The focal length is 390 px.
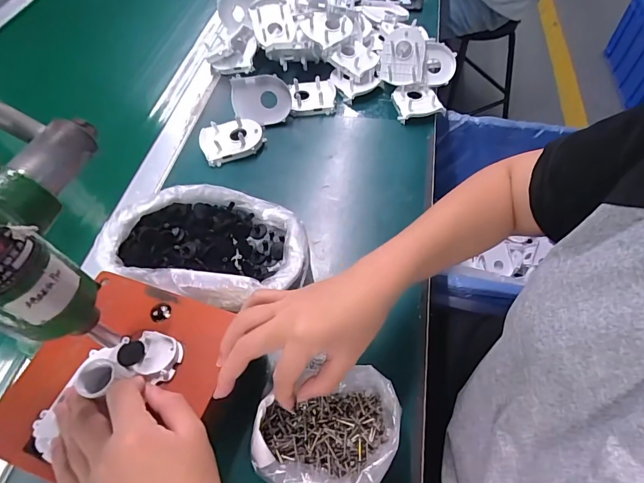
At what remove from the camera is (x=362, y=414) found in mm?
318

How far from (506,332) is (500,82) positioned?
1.529 metres

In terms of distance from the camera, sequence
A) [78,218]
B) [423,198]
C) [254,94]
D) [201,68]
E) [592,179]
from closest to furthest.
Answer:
[592,179] → [423,198] → [254,94] → [201,68] → [78,218]

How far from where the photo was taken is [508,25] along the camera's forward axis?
1094 mm

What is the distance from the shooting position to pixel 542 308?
268 mm

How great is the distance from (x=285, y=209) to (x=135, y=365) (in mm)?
228

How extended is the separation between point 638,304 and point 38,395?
421 mm

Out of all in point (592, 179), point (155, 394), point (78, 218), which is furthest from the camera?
point (78, 218)

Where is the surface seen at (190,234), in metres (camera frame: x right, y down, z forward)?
(-0.148, -0.008, 0.459)

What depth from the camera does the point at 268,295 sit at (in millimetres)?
321

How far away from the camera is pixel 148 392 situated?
0.300 metres

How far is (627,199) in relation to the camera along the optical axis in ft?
0.758

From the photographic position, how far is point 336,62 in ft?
1.968

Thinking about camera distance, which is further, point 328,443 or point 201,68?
point 201,68

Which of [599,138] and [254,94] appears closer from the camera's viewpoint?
[599,138]

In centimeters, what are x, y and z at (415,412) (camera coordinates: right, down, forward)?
(8.8, 16.0, 35.5)

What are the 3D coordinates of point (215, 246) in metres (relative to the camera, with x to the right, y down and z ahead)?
(-0.118, 0.006, 0.447)

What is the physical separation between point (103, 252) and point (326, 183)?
0.258 metres

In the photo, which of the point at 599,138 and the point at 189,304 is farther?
the point at 189,304

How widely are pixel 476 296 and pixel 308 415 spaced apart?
0.371 meters

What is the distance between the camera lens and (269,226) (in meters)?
0.469

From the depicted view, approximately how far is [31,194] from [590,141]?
1.225 feet

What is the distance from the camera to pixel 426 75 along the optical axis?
0.574 m
